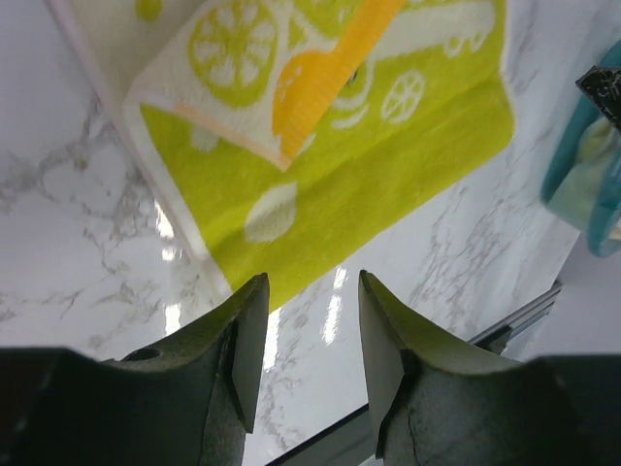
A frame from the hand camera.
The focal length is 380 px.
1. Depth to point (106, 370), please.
4.2 cm
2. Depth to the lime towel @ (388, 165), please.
24.1 cm
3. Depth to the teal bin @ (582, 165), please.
43.2 cm
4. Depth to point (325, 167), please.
21.3 cm
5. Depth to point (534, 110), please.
34.5 cm
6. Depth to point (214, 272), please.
19.6 cm
